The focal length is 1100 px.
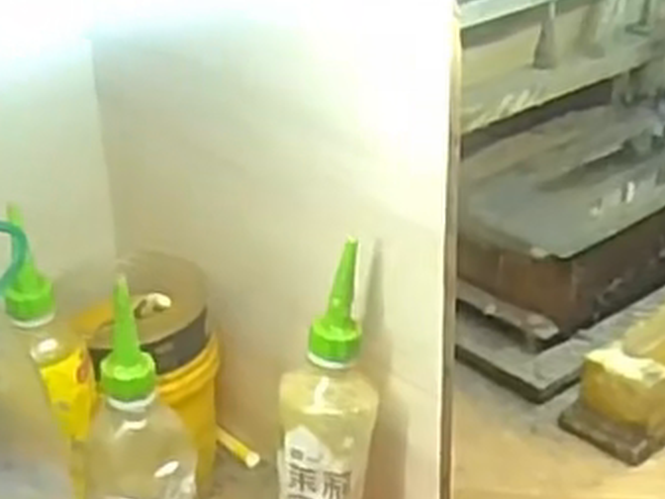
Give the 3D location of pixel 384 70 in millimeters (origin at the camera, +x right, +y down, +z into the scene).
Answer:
(26, -91, 569)

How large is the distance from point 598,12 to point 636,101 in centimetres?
10.6

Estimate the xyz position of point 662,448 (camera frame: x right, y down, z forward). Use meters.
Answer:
(0.258, 0.156, 0.884)

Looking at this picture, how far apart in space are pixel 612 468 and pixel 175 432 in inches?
15.15

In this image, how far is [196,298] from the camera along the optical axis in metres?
0.83

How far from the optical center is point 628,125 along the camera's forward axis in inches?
48.03

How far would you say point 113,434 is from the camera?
64.1cm

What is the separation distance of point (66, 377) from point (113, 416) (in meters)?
0.09

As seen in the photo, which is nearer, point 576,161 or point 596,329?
point 596,329

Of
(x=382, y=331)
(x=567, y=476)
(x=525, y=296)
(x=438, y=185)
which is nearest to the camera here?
(x=438, y=185)

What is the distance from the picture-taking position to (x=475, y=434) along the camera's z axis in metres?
0.93

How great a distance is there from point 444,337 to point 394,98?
0.489ft

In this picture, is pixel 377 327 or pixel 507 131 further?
pixel 507 131

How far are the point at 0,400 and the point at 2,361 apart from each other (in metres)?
0.02

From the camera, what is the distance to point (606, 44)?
3.923 feet

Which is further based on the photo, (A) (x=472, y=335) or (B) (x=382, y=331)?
(A) (x=472, y=335)

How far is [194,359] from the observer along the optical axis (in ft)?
2.68

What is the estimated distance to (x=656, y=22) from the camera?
47.60 inches

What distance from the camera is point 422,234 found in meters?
0.62

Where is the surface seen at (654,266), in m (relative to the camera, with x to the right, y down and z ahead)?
(0.291, 0.016, 1.028)

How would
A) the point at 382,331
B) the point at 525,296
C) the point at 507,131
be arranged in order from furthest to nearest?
the point at 507,131
the point at 525,296
the point at 382,331

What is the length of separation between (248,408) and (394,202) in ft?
0.96

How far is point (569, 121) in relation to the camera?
1192 millimetres
